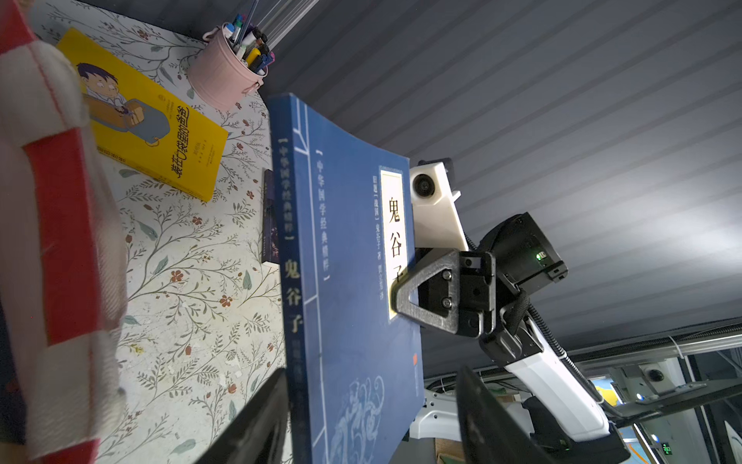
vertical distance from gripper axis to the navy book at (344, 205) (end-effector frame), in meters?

Should be 0.044 m up.

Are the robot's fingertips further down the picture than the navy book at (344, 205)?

Yes.

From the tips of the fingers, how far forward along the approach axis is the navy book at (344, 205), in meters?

Approximately 0.050 m.

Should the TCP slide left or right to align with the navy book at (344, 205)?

Easy: left.

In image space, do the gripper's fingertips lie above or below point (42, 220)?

The gripper's fingertips appear below point (42, 220) in the frame.

